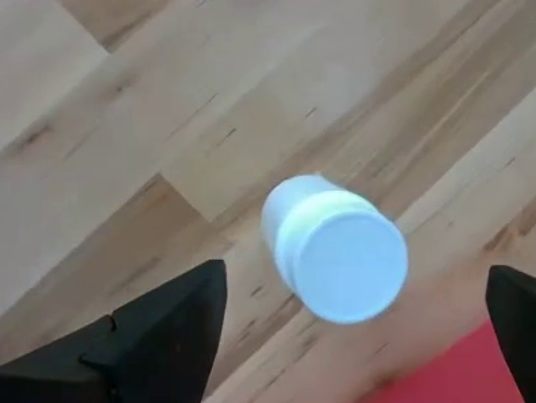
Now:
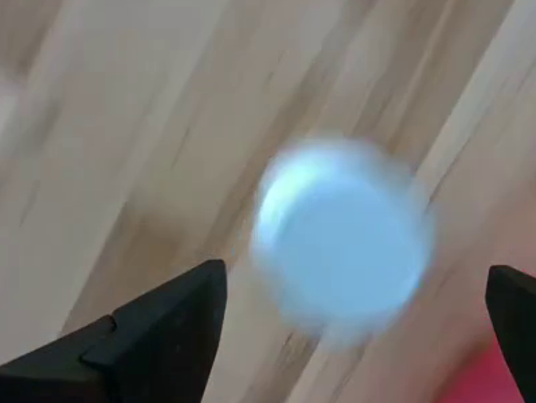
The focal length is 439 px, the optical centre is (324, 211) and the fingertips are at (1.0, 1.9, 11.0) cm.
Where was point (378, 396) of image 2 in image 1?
[305, 394]
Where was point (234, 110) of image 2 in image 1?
[270, 132]
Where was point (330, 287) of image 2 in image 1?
[332, 288]
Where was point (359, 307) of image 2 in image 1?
[337, 311]
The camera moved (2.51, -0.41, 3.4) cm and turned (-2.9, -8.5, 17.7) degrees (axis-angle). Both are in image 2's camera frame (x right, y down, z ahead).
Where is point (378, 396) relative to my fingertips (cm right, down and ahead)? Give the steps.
In image 1: (305, 394)
Lens distortion: small
With the camera's turn undone = (305, 394) rotated by (2.9, 8.5, -17.7) degrees = (422, 358)
Shift in x = 422 − 378 = 44 px
Pixels from centre = 422 − 324 = 98 px
Depth = (focal length × move right − pixels from centre × move ahead) / shift = (439 × 2.51 − 98 × 3.4) / 44 = (1101.89 − 333.2) / 44 = 768.69 / 44 = 17.5 cm
Right of the camera = (x − centre x) × depth / focal length = (378 − 324) × 17.5 / 439 = 2.2 cm
Down from the camera = (y − centre y) × depth / focal length = (396 − 211) × 17.5 / 439 = 7.4 cm
From the fingertips = (right, down, depth) − fingertips = (2.2, 7.4, 17.5) − (1.0, 1.9, 11.0) = (1.2, 5.5, 6.5) cm
Between the fingers? no
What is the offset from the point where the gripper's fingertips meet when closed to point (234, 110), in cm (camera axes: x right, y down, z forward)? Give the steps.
In image 1: (270, 132)
Lens distortion: small
With the camera's turn undone = (270, 132) rotated by (2.9, 8.5, -17.7) degrees = (309, 120)
Shift in x = 309 − 234 = 75 px
Pixels from centre = 309 − 324 = -15 px
Depth = (focal length × move right − pixels from centre × move ahead) / shift = (439 × 2.51 − (-15) × 3.4) / 75 = (1101.89 − (-51)) / 75 = 1152.89 / 75 = 15.4 cm
Right of the camera = (x − centre x) × depth / focal length = (234 − 324) × 15.4 / 439 = -3.2 cm
Down from the camera = (y − centre y) × depth / focal length = (110 − 211) × 15.4 / 439 = -3.5 cm
From the fingertips = (right, down, depth) − fingertips = (-3.2, -3.5, 15.4) − (1.0, 1.9, 11.0) = (-4.2, -5.4, 4.4) cm
Between the fingers? no
